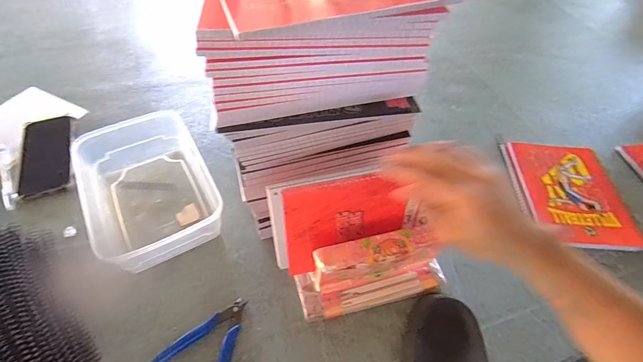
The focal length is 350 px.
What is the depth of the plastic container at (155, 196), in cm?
50.5
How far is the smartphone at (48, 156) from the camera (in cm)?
57.2
